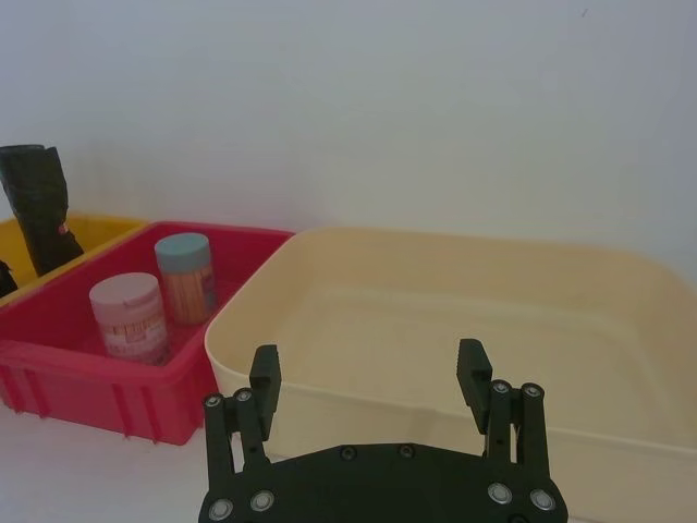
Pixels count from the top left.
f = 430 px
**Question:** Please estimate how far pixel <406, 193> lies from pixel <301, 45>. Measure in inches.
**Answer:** ~6.9 in.

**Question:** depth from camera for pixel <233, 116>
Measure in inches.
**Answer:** ~18.0 in.

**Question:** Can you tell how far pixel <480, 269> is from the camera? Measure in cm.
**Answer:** ~44.0 cm.

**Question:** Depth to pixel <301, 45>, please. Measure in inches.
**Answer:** ~16.0 in.

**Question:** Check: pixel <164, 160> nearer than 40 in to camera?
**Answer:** Yes.

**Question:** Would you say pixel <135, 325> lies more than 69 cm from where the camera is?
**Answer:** No.

